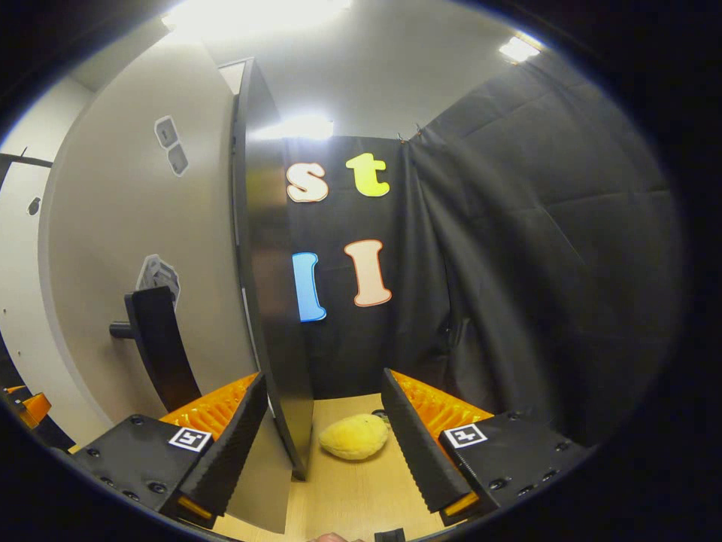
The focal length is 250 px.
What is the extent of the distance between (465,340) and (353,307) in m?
0.503

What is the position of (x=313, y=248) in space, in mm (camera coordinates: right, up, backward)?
(-189, 101, -937)

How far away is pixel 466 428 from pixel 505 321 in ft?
2.447

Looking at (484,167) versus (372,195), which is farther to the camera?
(372,195)

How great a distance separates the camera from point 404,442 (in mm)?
88

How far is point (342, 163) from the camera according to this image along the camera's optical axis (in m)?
1.078

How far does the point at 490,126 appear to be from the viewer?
589mm

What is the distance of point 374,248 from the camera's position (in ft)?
3.425

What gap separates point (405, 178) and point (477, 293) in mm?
776

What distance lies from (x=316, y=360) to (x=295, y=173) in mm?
929

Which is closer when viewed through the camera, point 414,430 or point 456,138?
point 414,430

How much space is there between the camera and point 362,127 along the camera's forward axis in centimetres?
119.3

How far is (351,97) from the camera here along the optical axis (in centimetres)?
109.9

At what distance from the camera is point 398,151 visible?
3.995 feet

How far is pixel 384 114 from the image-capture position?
117.0 centimetres

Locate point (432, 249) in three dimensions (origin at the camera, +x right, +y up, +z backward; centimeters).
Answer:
(33.5, 11.2, -107.1)

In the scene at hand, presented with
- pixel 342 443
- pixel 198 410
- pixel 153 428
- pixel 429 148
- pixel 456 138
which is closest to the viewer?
pixel 153 428

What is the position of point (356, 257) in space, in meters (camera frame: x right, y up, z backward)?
(-0.019, 0.062, -1.000)

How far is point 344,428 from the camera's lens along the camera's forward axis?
1.642 ft

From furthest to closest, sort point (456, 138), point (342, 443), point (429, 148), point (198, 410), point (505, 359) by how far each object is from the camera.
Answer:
point (429, 148)
point (456, 138)
point (505, 359)
point (342, 443)
point (198, 410)

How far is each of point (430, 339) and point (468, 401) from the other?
1.227ft

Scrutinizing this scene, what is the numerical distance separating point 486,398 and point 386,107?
1.738 m

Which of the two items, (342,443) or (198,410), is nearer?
(198,410)
